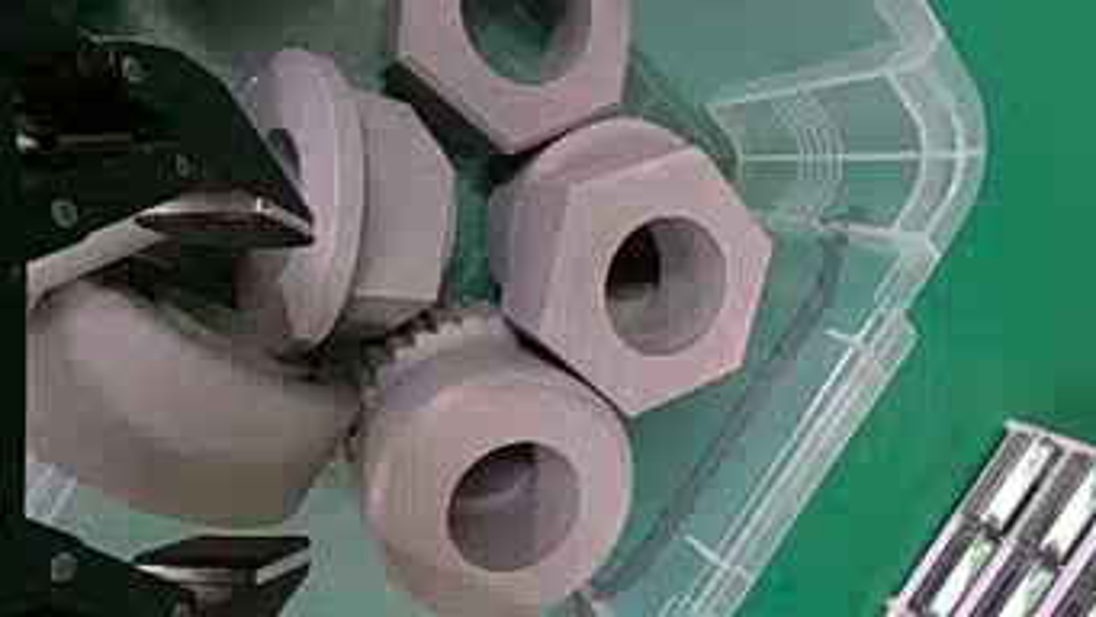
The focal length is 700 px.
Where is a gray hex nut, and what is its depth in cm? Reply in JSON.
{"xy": [641, 261], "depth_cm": 29.9}
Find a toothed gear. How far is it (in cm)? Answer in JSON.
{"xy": [454, 326], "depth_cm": 26.8}
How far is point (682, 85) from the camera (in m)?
0.329
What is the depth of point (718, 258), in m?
0.260
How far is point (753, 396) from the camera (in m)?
0.277
